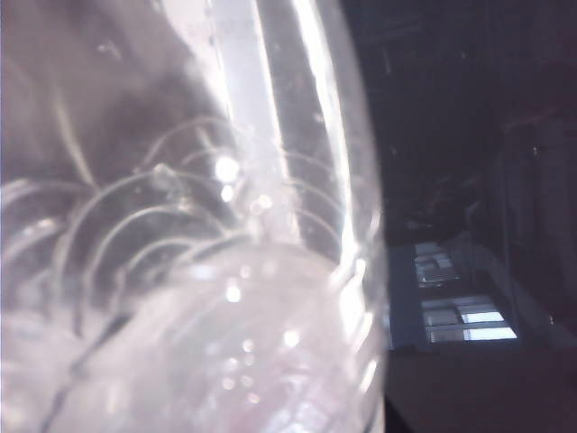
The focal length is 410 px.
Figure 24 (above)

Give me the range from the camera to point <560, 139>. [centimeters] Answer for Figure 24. 44.0 cm
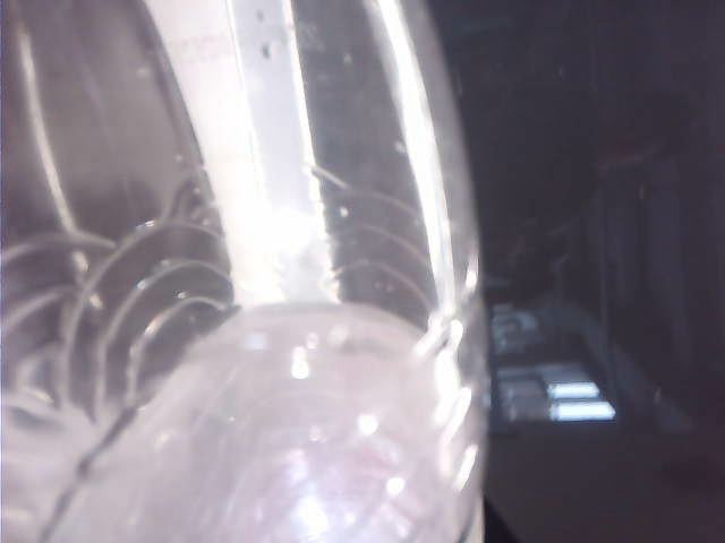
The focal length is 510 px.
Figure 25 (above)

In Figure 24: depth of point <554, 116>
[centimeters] 43.8 cm
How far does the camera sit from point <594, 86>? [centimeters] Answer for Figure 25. 44.6 cm
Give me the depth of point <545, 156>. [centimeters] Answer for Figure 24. 44.7 cm
